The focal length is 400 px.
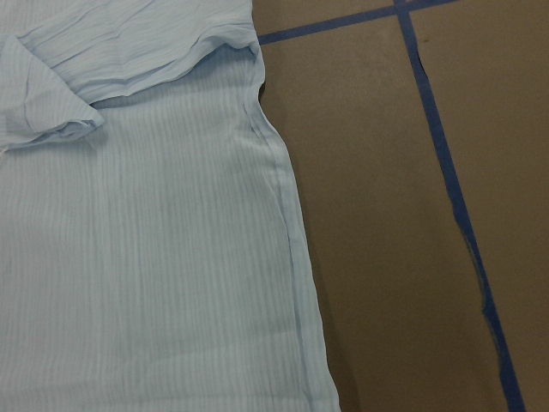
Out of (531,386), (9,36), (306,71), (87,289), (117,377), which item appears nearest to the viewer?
(531,386)

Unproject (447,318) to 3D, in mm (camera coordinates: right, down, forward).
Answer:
(116, 77, 268)

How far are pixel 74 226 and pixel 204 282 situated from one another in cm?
12.4

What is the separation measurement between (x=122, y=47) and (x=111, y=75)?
32mm

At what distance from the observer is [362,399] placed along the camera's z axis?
0.26 m

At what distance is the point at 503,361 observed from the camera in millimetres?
255

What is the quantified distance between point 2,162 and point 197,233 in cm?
20.1

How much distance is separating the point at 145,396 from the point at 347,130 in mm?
249

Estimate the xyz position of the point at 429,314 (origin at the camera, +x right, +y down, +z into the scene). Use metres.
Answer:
(0.105, 0.075, 0.270)

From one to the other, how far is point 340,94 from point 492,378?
0.760ft

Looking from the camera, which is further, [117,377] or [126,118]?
[126,118]

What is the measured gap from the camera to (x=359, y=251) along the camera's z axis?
0.29 meters

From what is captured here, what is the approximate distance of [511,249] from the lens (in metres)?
0.27

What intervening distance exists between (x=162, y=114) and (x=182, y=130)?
25 millimetres

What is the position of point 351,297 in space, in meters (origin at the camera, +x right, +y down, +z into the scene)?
(0.054, 0.066, 0.281)

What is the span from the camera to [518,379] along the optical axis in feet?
0.82

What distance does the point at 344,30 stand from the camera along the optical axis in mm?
345

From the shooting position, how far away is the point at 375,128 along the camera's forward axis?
0.32m

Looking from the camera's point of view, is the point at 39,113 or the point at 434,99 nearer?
the point at 434,99

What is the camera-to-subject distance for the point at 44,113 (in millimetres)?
346

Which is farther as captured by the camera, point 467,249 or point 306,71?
point 306,71

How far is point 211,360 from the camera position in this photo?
28.2 centimetres

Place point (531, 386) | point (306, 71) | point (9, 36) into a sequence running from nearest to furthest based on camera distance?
1. point (531, 386)
2. point (306, 71)
3. point (9, 36)
